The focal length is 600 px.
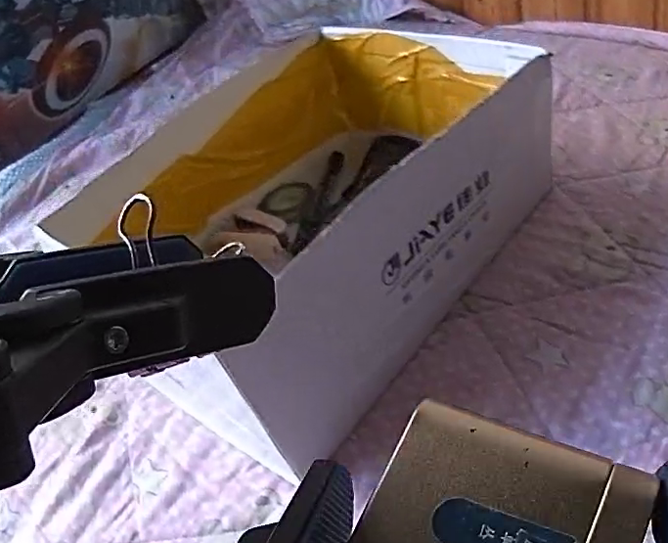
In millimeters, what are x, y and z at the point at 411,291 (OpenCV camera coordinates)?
(45, 11, 348)

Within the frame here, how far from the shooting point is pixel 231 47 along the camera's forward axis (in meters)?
0.860

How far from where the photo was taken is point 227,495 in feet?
1.083

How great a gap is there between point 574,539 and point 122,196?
41.5cm

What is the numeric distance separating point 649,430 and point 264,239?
0.322 m

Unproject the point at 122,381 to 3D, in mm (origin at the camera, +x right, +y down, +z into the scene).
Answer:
(-160, 76, 425)

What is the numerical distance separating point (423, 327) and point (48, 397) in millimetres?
290

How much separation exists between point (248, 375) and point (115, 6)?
819 mm

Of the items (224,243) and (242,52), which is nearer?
(224,243)

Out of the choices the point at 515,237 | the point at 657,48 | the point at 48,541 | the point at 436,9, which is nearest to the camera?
the point at 48,541

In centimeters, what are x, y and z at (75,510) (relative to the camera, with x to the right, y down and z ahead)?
(-18.0, 14.8, 35.3)

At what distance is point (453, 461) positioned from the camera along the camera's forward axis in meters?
0.110

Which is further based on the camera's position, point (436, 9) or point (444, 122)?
point (436, 9)

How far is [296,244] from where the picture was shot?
0.478m

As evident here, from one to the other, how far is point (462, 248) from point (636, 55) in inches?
17.32

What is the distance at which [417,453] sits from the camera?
11.3 cm

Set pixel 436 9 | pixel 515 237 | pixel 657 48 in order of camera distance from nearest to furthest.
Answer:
1. pixel 515 237
2. pixel 657 48
3. pixel 436 9

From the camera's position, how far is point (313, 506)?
3.98 inches

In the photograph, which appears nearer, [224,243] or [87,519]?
[87,519]

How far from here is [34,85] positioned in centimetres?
82.6

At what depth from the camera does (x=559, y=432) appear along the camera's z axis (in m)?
0.300

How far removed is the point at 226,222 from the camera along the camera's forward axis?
0.519m

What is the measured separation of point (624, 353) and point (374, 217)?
170 mm
